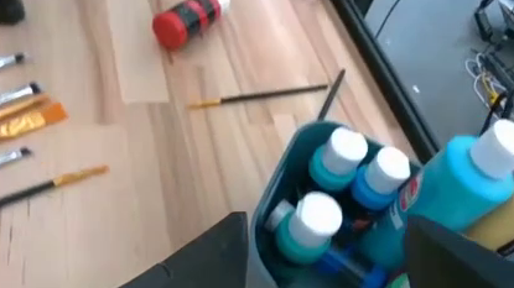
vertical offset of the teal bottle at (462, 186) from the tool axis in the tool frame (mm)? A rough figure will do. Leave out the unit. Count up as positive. -25
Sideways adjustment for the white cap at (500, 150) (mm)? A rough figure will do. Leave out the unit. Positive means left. -102
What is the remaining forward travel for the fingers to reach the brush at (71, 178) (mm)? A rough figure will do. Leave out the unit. 185
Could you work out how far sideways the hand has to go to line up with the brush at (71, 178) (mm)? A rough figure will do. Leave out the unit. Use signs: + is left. 178
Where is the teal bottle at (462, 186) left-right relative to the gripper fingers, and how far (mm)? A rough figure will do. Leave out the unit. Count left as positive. -87
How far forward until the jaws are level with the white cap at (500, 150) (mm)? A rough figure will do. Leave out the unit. 117
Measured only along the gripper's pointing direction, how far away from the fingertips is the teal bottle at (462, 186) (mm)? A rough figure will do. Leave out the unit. 124
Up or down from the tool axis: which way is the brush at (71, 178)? down
